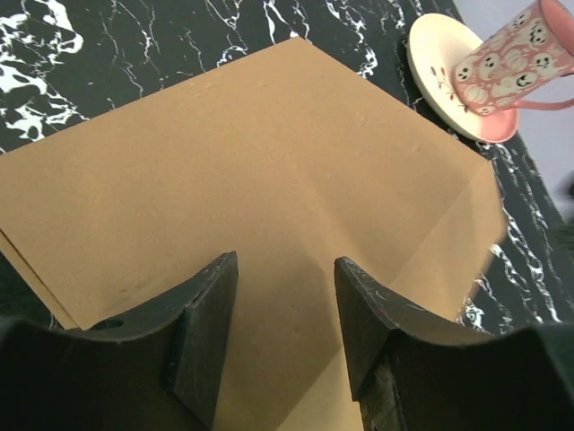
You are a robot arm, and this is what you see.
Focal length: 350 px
* **fingertips nearer the pink mug or the paper box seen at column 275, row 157:** paper box
